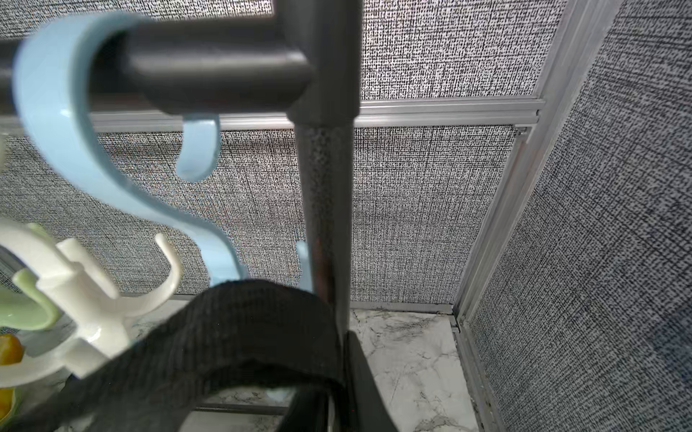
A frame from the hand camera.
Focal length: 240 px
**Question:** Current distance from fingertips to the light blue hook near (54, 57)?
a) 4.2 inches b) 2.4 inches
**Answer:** a)

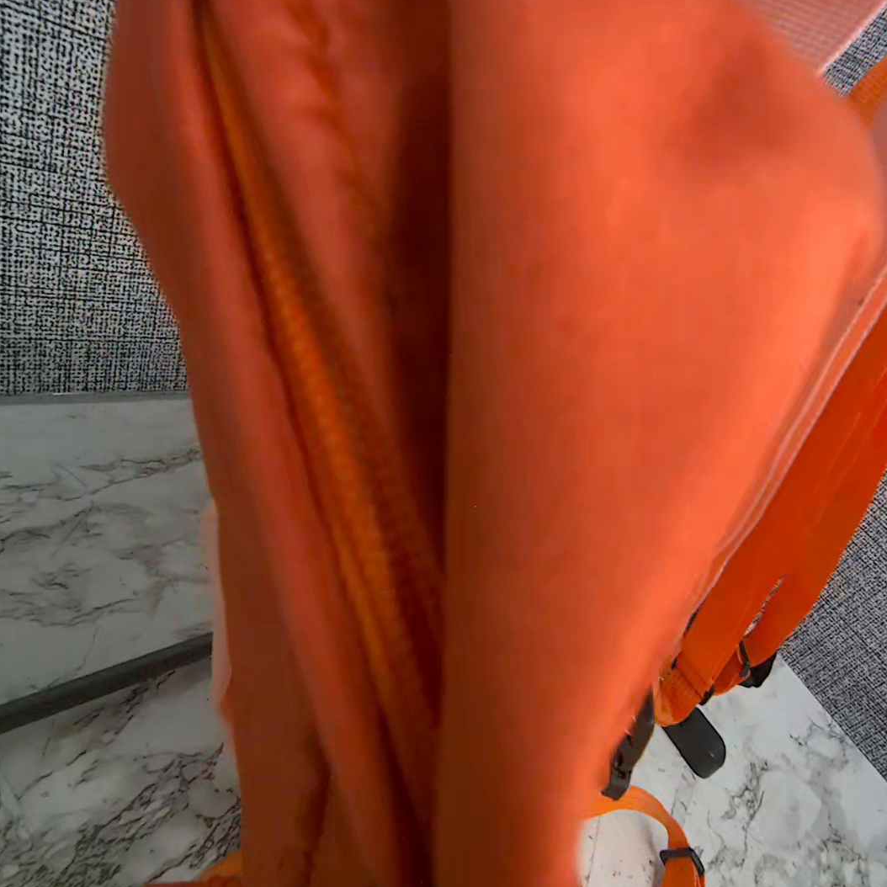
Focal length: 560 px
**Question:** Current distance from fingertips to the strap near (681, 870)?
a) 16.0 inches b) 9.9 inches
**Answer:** a)

